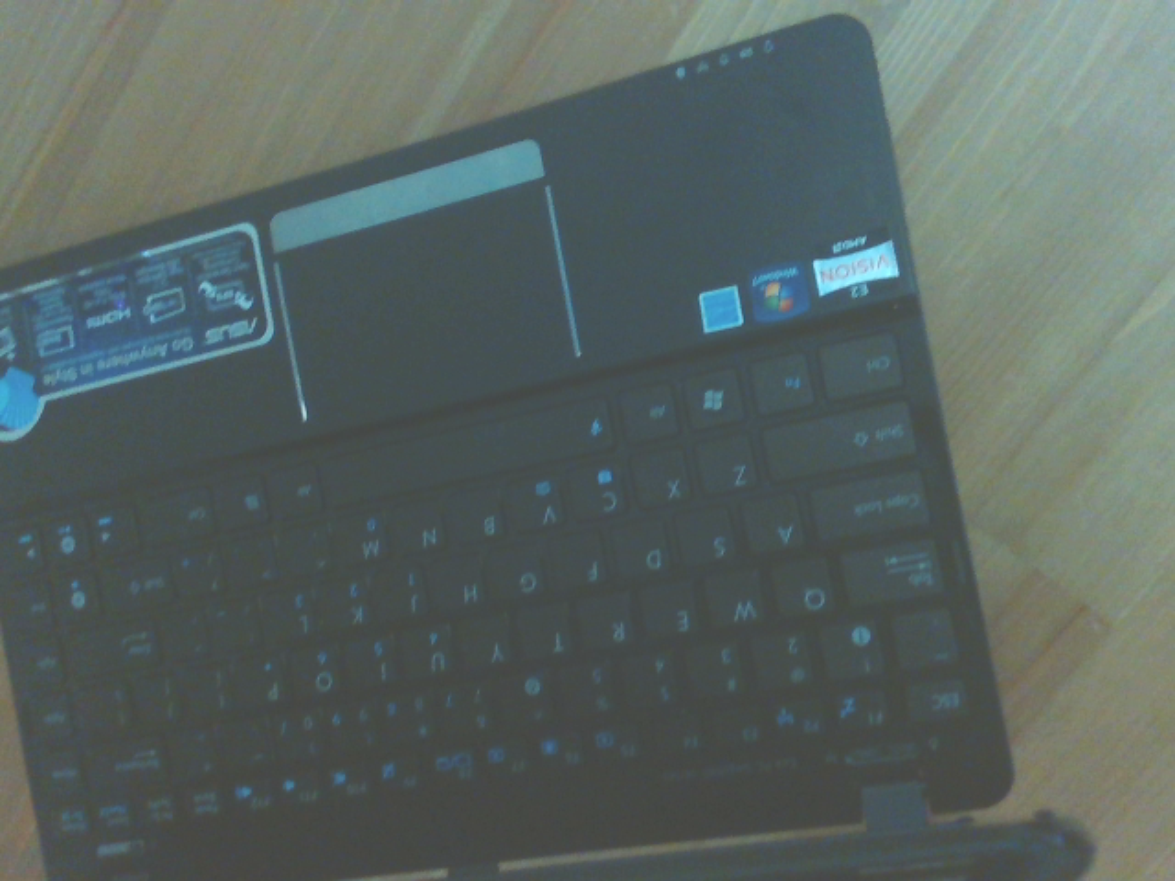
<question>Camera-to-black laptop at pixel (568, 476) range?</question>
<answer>~307 millimetres.</answer>
